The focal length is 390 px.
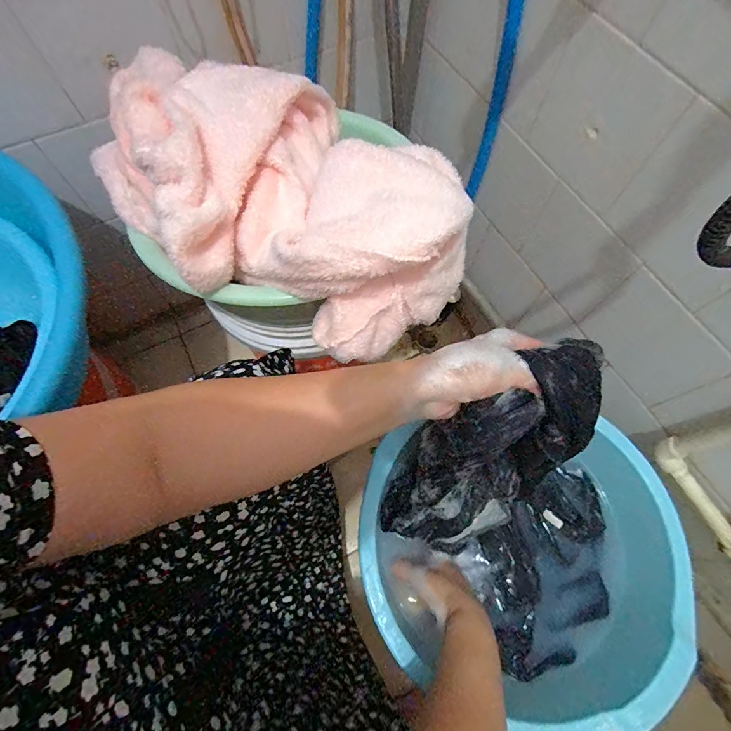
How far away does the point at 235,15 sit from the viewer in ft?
1.651

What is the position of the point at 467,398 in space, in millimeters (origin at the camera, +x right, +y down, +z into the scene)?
(80, 26, 301)

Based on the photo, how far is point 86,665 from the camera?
224mm

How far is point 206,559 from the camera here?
0.345 m

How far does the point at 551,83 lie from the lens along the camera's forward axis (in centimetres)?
45.0

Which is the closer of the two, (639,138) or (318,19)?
(639,138)

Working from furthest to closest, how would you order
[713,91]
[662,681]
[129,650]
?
[662,681], [713,91], [129,650]

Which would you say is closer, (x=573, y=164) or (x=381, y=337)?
(x=381, y=337)

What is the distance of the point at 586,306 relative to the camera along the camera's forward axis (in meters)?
0.554

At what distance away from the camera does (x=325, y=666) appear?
478mm

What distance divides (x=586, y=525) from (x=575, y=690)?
0.172 meters

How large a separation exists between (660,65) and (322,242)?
14.14 inches

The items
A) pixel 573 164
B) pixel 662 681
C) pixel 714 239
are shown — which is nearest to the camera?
pixel 714 239

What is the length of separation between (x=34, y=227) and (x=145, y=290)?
247mm

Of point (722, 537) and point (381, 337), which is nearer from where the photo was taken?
point (381, 337)

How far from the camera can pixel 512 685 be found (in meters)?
0.415

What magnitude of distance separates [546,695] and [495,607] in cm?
8.7

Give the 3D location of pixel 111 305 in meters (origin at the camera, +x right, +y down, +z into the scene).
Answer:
(-0.475, -0.112, 0.720)

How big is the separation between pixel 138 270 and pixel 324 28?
0.503 metres

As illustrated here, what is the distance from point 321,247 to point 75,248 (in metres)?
0.520

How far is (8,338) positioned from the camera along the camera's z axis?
47.2cm

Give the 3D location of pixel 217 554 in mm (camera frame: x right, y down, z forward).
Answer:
(-135, 172, 351)

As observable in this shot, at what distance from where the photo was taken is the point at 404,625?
439 mm
